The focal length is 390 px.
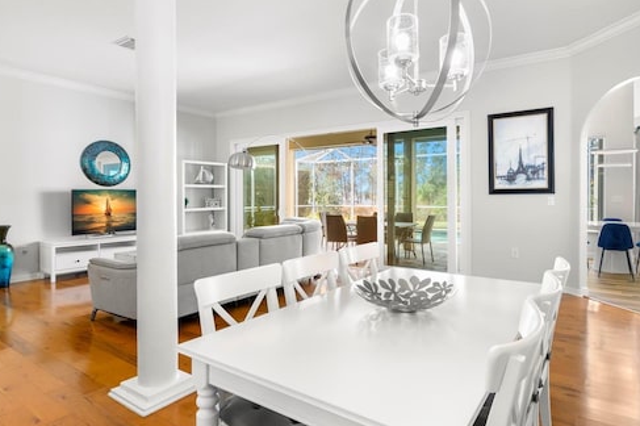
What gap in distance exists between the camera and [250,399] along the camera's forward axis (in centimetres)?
119

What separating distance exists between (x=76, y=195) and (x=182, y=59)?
2.51 metres

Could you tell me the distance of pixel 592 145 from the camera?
6018 millimetres

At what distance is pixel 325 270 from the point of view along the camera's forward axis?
220 centimetres

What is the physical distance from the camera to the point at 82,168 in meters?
5.84

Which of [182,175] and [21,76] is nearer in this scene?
[21,76]

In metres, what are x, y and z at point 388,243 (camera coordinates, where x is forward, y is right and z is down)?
(5.62, 0.99, 0.43)

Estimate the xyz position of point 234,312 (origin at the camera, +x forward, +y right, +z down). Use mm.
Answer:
(4002, -837, 974)

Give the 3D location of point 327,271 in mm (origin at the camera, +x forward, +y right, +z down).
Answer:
(2236, 49, 325)

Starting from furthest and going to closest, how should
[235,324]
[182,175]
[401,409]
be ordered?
[182,175] > [235,324] > [401,409]

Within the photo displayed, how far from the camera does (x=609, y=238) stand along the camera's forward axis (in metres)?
5.03

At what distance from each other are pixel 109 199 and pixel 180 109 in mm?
2108

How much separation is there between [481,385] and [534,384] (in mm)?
394

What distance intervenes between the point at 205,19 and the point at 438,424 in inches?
144

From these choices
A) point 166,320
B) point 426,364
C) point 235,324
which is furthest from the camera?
point 166,320

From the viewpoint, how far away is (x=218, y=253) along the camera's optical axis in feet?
12.4

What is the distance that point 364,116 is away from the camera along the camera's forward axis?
566 centimetres

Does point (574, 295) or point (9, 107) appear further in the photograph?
point (9, 107)

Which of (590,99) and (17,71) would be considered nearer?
(590,99)

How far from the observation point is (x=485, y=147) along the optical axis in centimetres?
463

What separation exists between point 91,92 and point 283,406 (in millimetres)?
6242

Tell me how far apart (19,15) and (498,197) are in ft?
16.9

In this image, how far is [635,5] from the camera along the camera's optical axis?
122 inches
